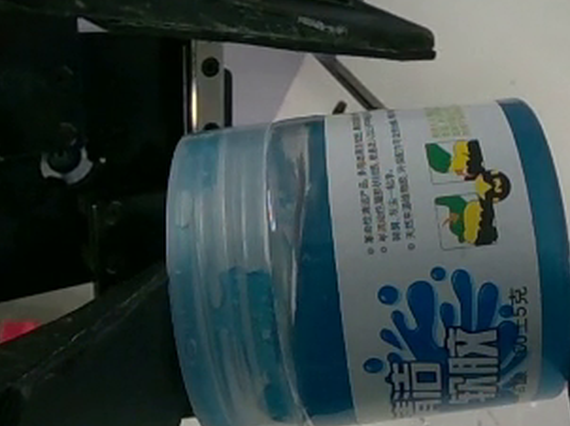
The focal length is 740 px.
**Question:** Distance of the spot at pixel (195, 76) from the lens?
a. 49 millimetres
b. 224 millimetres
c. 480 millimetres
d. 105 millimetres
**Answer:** b

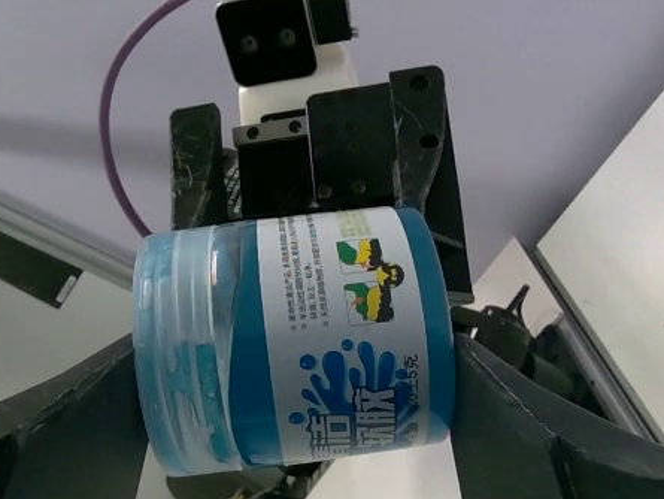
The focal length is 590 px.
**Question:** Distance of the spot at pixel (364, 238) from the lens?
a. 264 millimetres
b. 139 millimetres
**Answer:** b

